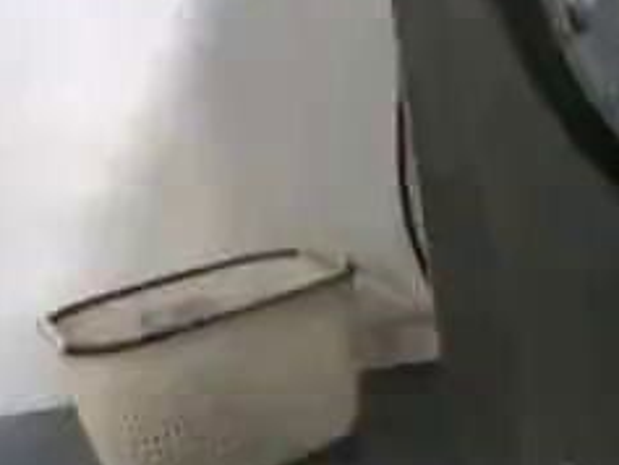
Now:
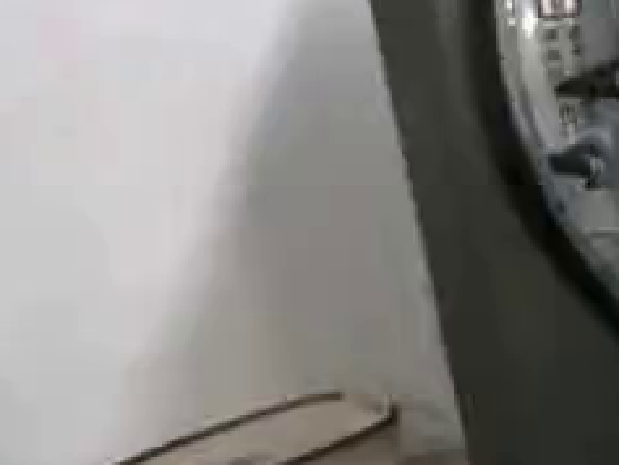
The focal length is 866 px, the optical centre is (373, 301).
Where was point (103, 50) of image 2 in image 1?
out of view
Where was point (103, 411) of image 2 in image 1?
[48, 258]
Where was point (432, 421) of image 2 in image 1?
[393, 287]
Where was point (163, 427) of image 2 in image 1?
[111, 277]
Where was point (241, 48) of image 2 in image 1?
out of view
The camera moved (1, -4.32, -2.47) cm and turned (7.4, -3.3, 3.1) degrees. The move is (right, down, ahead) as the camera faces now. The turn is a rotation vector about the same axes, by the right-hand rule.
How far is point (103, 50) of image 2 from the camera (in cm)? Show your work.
In image 1: out of view, so can't triangulate
Estimated depth ~ 126.0 cm
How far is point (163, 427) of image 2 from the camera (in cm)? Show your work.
In image 1: (111, 277)
Lens distortion: small
With the camera's turn undone = (111, 277) rotated by (-7.4, 3.3, -3.1) degrees = (165, 401)
Shift in y = 401 - 427 = -26 px
Pixels from centre = 401 - 301 = 100 px
Depth = (focal length * move down - pixels from centre * move ahead) / shift = (866 * (-4.32) - 100 * (-2.47)) / (-26) = (-3741.12 - (-247)) / (-26) = -3494.12 / (-26) = 134.4 cm
